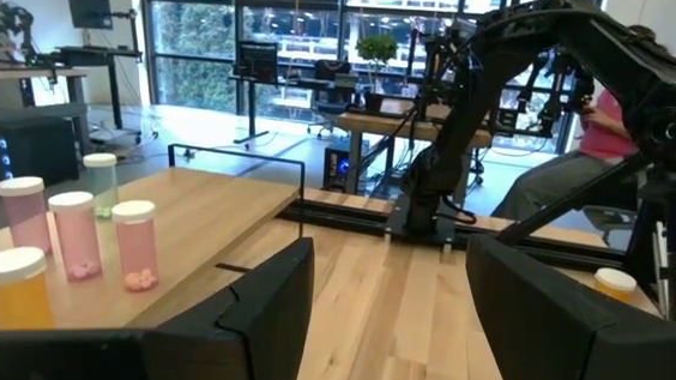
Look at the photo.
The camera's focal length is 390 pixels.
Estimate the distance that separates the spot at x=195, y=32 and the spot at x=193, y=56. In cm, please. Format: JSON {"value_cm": 28.2}
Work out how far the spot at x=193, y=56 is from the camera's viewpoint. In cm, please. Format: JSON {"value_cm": 478.5}
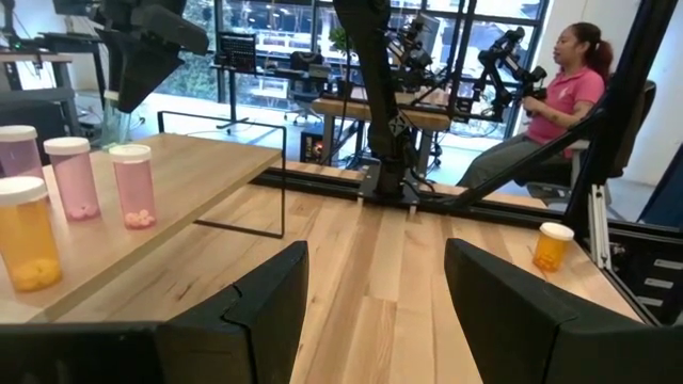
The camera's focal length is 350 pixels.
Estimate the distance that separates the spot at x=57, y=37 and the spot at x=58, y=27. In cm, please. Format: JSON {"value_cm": 20.4}
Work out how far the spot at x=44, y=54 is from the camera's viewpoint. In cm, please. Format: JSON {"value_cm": 298.7}
